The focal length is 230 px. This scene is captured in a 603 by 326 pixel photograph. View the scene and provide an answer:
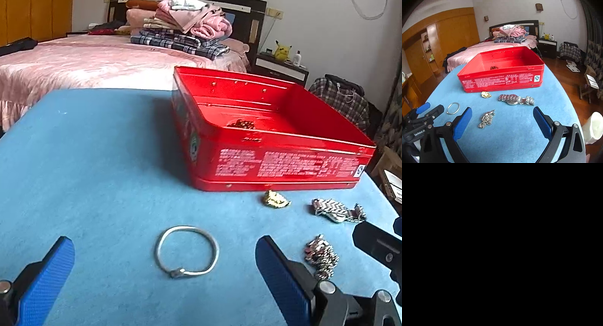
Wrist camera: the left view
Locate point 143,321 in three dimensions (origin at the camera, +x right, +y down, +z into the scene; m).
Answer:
(-0.031, 0.095, 0.113)

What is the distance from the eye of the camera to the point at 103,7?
2.491 metres

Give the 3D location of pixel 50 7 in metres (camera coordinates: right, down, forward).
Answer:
(-2.008, -2.298, 2.278)

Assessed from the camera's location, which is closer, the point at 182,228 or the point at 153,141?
the point at 182,228

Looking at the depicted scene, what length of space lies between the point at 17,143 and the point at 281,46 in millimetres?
2102

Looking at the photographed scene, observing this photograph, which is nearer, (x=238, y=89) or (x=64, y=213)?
(x=64, y=213)

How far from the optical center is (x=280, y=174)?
0.751 ft

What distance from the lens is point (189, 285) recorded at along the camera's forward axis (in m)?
0.141

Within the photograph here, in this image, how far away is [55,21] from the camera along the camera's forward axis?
8.197ft

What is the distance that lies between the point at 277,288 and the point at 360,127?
7.819ft

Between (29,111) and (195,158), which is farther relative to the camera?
(29,111)

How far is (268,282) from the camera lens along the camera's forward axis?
0.306 ft

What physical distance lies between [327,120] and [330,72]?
2.185 meters

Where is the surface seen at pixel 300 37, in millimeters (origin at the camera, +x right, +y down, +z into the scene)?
(1048, -1255, 1962)

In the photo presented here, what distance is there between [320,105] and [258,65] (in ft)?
5.768

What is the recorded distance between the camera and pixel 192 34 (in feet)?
4.092

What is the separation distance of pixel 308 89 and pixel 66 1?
348.8 cm

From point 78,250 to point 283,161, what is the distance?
196mm

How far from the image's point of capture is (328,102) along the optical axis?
6.262 ft

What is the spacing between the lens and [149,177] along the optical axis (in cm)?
22.5

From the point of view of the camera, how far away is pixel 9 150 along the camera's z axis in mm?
218

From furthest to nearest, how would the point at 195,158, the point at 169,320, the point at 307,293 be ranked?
1. the point at 195,158
2. the point at 169,320
3. the point at 307,293

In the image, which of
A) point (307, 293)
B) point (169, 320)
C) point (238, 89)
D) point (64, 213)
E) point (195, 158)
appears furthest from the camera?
point (238, 89)
